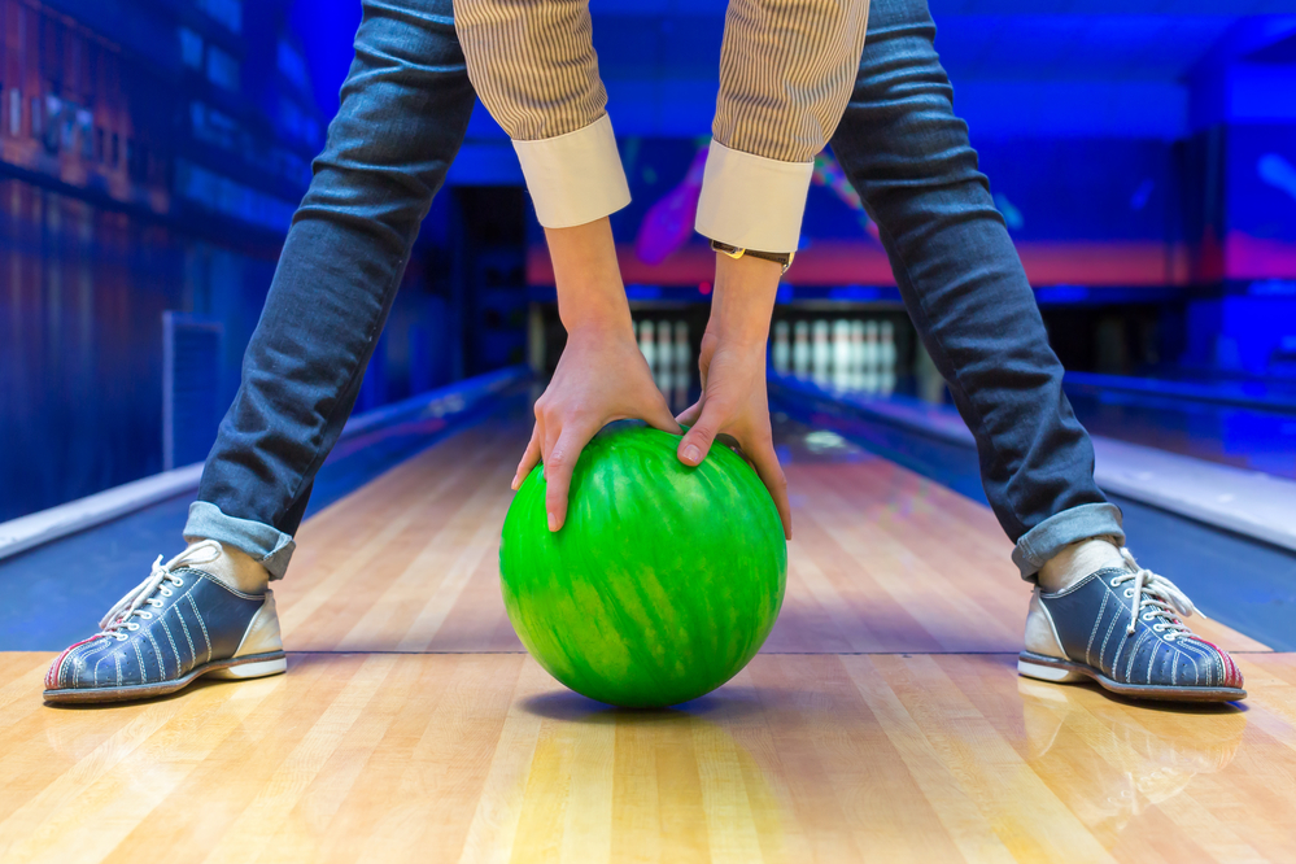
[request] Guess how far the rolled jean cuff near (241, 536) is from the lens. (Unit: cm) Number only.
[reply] 121
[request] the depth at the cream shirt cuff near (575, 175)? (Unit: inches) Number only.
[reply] 43
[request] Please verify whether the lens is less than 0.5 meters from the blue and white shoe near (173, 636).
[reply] no
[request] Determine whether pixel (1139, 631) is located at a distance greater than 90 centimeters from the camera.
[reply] yes
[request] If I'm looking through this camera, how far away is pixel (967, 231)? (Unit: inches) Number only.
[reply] 51
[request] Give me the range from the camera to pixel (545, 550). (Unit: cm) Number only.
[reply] 107
